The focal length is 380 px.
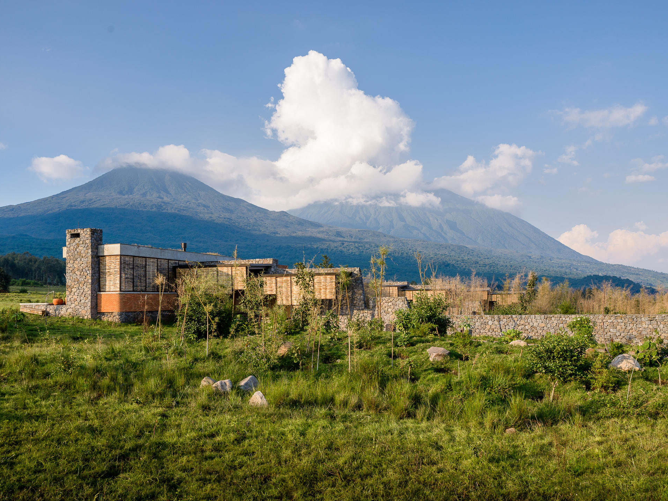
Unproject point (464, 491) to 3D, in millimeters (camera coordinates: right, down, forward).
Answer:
(1457, 2697, 4250)

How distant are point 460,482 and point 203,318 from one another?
10544 millimetres

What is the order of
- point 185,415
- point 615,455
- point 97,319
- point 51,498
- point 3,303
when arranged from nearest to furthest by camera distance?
point 51,498, point 615,455, point 185,415, point 97,319, point 3,303

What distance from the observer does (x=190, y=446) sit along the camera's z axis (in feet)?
16.7

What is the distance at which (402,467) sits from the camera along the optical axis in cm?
471

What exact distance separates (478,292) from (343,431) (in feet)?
86.4

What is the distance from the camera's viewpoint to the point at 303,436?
556cm

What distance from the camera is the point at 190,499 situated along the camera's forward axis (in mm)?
3980

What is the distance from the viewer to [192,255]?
21.5 metres

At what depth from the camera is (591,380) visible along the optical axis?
7.68 metres

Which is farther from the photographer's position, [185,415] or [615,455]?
[185,415]

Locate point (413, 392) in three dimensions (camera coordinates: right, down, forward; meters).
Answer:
(1.51, 2.73, 7.27)

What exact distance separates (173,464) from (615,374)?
28.1ft

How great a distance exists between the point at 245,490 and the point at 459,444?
3010 mm

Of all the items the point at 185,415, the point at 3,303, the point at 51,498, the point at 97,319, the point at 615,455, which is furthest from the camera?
the point at 3,303

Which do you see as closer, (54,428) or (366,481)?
(366,481)

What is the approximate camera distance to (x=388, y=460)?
487cm

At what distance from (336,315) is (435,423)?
8129 mm

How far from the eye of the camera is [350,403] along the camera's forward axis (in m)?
6.91

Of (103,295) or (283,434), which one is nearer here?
(283,434)

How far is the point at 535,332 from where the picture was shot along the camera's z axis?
1687 centimetres

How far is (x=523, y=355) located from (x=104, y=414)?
9.01 m

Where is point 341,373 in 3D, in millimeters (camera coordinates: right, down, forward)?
(154, 2772, 8469)
